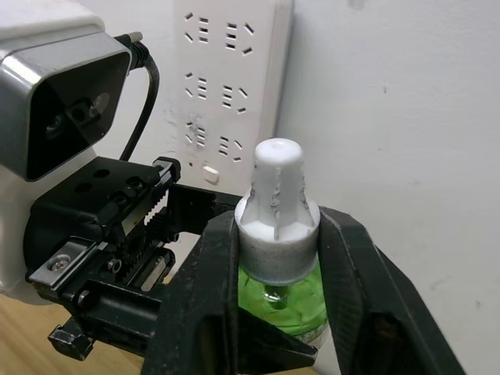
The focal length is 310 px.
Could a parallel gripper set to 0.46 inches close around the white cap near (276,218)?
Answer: No
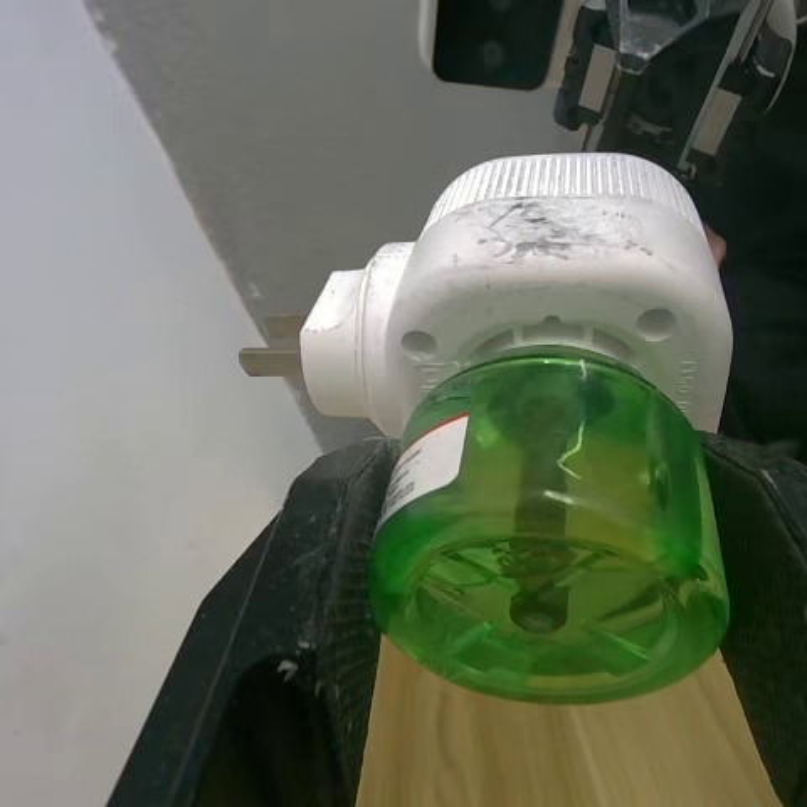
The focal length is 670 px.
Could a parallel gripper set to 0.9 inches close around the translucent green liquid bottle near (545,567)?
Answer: No
